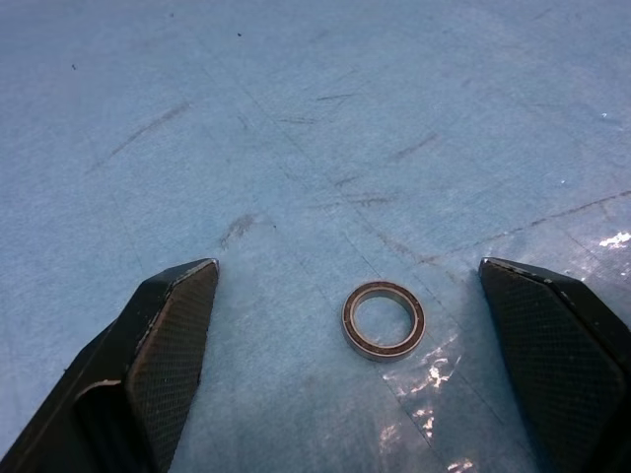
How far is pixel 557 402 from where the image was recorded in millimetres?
70

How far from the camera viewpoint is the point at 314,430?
0.084 m

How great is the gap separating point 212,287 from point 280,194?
0.131 ft

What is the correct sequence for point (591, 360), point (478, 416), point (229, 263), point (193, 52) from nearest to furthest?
point (591, 360) < point (478, 416) < point (229, 263) < point (193, 52)

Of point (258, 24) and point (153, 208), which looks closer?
point (153, 208)

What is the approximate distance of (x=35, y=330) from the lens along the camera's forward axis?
0.100 meters

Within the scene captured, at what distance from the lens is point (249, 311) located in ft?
0.331

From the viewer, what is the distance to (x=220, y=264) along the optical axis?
0.110 m

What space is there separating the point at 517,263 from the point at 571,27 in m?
0.154

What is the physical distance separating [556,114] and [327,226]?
99mm

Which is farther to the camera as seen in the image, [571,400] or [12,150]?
[12,150]

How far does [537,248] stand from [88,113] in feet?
0.567

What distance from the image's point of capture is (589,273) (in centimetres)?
10.4

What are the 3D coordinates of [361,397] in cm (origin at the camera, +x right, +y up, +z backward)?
(1.0, -3.6, -8.8)

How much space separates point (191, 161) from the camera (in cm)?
13.7

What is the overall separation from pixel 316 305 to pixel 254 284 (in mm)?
18

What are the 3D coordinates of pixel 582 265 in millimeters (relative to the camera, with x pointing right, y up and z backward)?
(73, -7, -105)

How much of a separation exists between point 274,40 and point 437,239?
132mm

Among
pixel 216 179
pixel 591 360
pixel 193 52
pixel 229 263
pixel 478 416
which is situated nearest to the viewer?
pixel 591 360

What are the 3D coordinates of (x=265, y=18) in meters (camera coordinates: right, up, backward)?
(-0.026, 0.115, -0.200)

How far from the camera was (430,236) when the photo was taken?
0.371 feet

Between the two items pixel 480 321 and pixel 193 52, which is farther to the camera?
pixel 193 52

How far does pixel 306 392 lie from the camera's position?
89 mm
